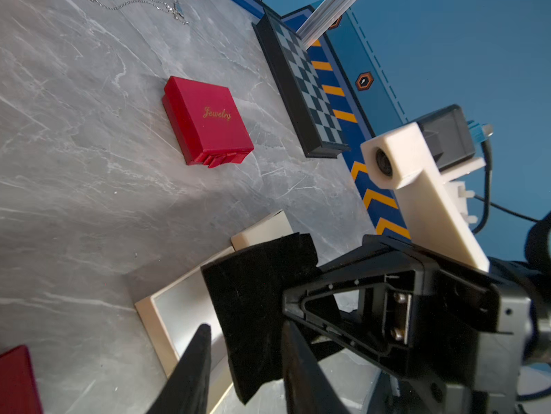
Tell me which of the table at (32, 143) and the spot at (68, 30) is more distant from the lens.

the spot at (68, 30)

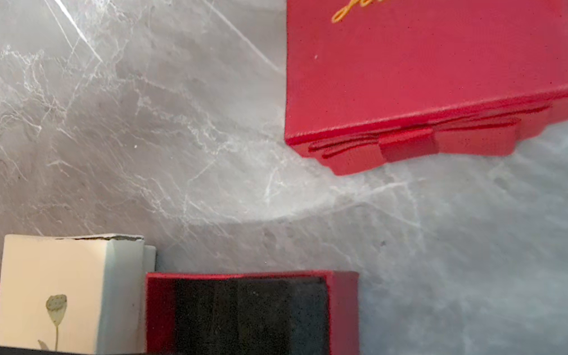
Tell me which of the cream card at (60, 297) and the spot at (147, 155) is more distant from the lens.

the spot at (147, 155)

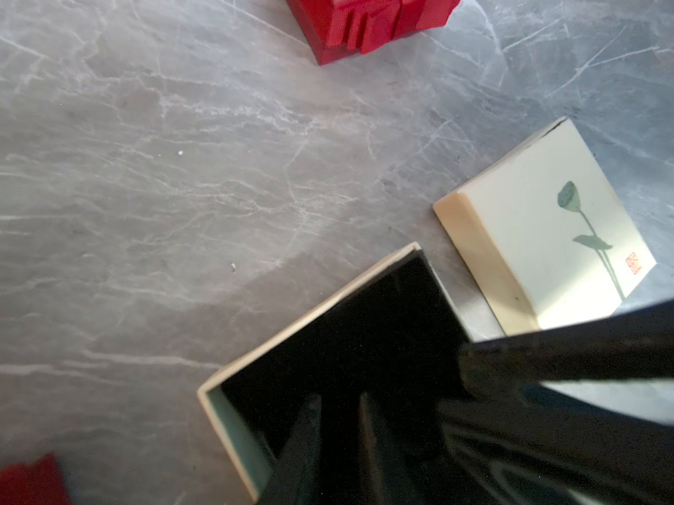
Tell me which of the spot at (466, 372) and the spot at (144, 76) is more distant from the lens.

the spot at (144, 76)

